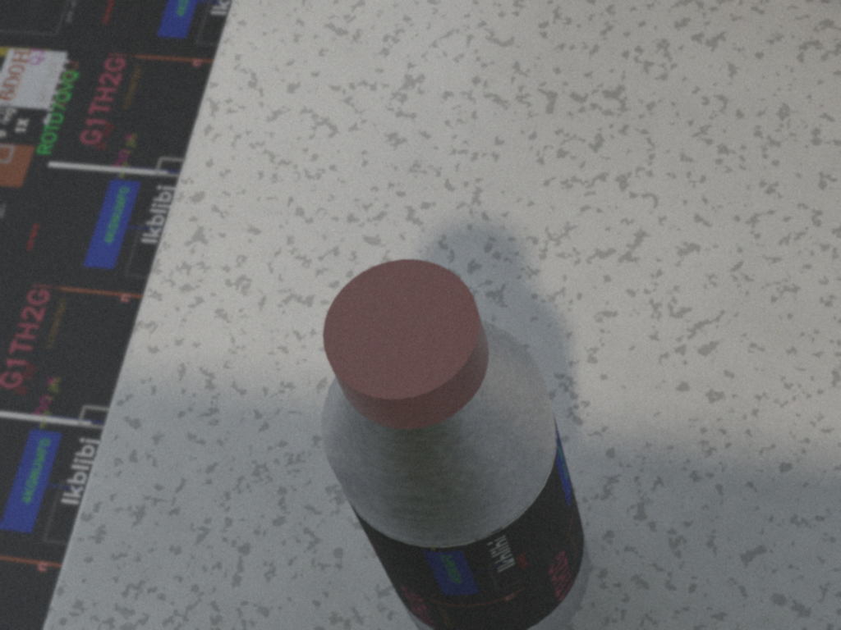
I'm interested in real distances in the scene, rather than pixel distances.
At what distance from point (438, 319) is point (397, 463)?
33mm

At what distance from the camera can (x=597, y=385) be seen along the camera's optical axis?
48.4cm

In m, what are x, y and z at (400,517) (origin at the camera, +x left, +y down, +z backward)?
(0.004, 0.041, -0.380)

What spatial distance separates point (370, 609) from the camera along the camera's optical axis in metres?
0.47

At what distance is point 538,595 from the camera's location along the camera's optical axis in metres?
0.43

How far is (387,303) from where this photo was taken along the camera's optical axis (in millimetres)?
360

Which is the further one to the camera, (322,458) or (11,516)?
(11,516)

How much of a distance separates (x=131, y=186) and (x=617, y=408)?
1.04m

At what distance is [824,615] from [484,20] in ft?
0.66

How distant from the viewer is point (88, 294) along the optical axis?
56.59 inches

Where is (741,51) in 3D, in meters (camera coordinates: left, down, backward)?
(-0.089, -0.073, -0.526)

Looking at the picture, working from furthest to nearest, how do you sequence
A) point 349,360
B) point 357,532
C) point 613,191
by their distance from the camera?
point 613,191 → point 357,532 → point 349,360

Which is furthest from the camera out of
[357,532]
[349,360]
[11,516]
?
[11,516]

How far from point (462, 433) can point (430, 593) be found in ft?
0.21

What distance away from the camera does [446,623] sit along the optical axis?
43.4cm

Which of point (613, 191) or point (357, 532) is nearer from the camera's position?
point (357, 532)

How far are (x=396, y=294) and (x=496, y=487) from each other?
1.81 inches

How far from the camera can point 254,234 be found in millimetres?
524

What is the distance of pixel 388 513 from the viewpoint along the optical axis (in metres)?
0.38

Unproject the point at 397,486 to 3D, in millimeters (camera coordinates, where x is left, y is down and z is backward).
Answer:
(5, 34, -375)

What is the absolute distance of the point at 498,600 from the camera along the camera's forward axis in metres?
0.42
